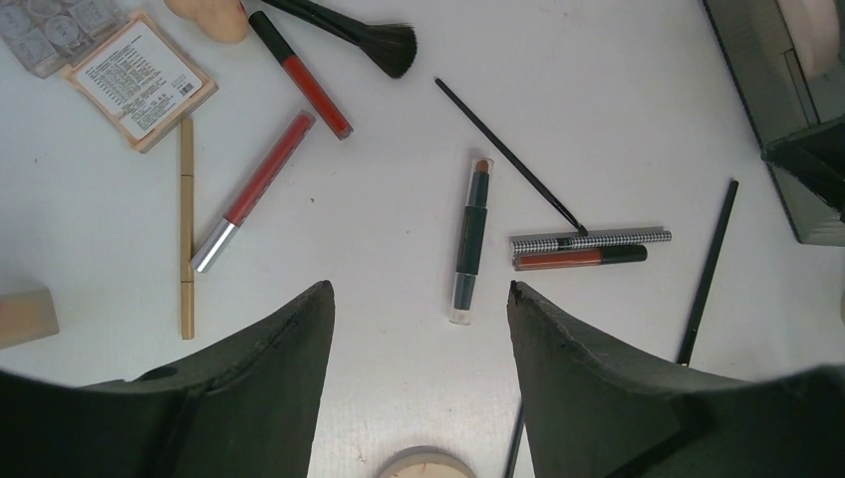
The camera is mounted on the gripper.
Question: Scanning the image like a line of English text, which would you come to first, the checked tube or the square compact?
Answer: The square compact.

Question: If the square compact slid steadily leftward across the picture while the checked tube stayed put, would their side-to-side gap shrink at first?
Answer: No.

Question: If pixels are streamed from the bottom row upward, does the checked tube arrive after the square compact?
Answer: No.

